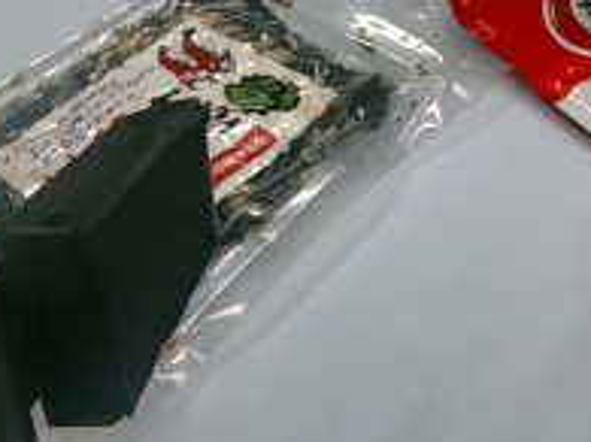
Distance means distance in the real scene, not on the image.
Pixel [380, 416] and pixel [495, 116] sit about 0.151 m from each other.
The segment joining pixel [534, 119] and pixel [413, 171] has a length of 0.066 m.
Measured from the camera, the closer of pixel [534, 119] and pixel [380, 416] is pixel [380, 416].
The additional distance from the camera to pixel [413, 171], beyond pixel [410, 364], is 0.048 m.
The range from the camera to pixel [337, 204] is 0.280 m.
